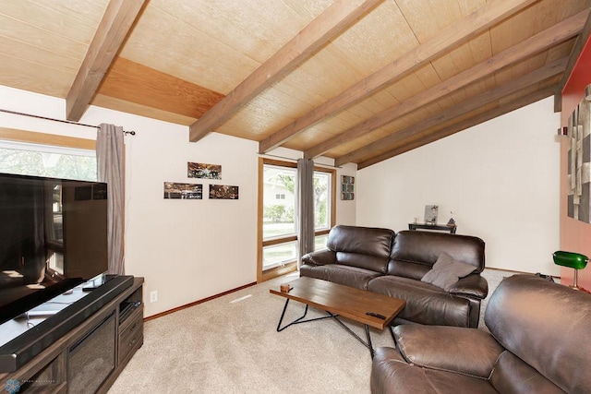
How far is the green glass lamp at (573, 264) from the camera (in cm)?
155.6
